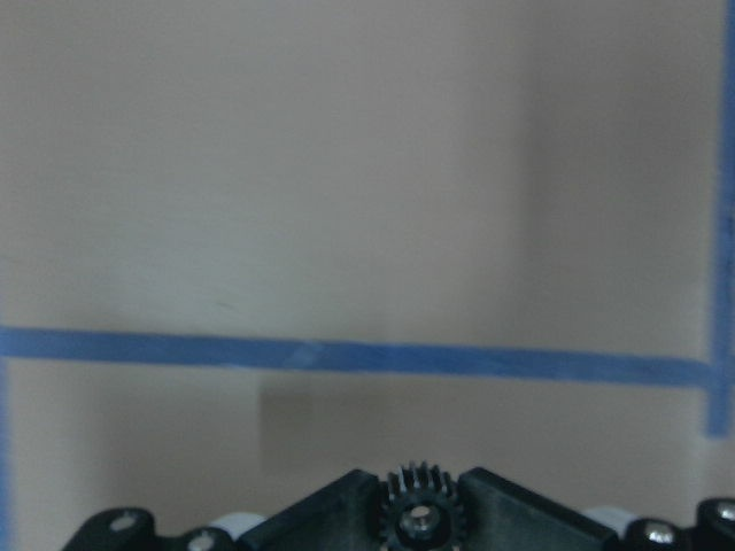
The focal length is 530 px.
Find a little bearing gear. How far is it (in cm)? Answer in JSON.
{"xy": [422, 513], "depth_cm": 12.3}
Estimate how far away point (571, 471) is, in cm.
18.7
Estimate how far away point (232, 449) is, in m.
0.184
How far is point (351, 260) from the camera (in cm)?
17.9
